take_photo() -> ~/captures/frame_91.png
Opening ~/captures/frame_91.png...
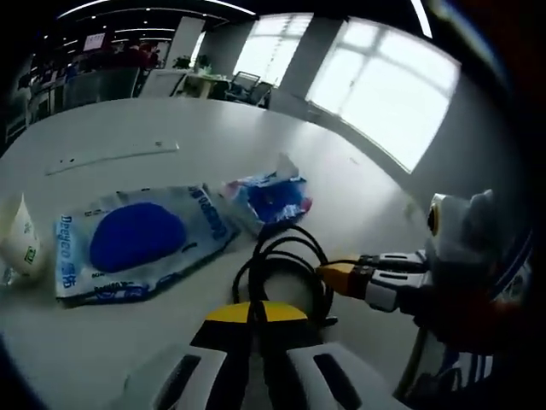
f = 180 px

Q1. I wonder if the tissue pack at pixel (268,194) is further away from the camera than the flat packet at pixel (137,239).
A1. yes

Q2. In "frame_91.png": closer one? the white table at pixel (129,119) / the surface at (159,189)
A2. the surface at (159,189)

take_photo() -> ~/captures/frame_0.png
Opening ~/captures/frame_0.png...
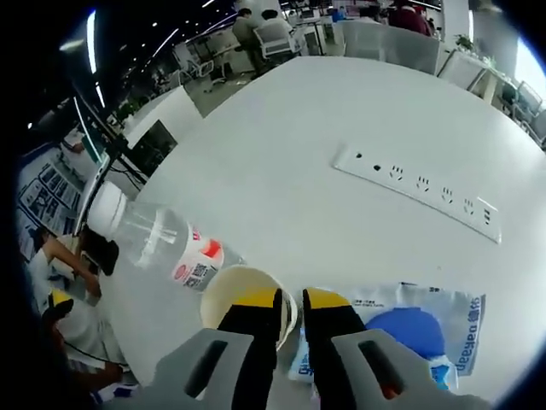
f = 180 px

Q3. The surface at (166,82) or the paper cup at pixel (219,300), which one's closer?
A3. the paper cup at pixel (219,300)

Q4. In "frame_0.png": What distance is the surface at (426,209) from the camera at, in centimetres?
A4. 19.2 cm

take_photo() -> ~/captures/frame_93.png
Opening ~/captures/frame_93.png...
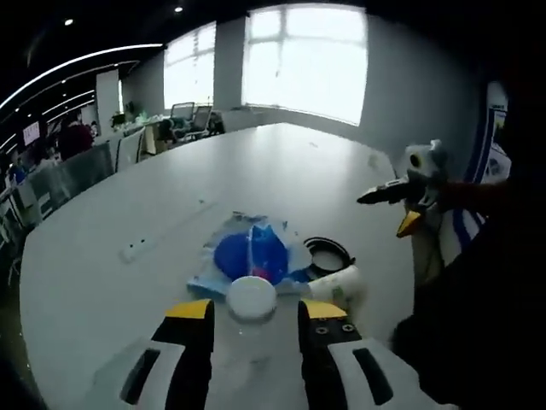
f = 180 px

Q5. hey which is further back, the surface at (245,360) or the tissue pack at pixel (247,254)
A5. the tissue pack at pixel (247,254)

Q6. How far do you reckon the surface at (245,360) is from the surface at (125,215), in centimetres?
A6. 49.8 cm

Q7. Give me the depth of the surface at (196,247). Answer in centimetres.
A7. 35.3 cm

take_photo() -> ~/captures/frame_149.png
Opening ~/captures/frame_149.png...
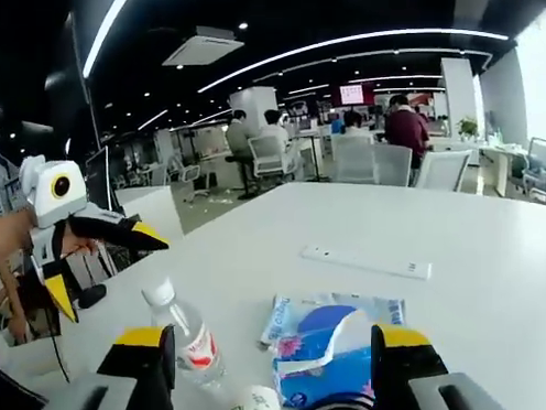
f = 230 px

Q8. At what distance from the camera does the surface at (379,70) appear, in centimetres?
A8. 418.9 cm

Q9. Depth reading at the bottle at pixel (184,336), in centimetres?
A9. 20.0 cm

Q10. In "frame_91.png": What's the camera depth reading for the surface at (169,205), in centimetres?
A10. 20.3 cm

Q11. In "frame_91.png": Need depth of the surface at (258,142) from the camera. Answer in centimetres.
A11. 41.4 cm

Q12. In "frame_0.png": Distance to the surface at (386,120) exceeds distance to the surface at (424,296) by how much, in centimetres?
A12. 15.6 cm

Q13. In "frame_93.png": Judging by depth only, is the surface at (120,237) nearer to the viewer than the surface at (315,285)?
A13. no

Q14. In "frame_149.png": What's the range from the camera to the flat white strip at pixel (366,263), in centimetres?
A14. 46.4 cm

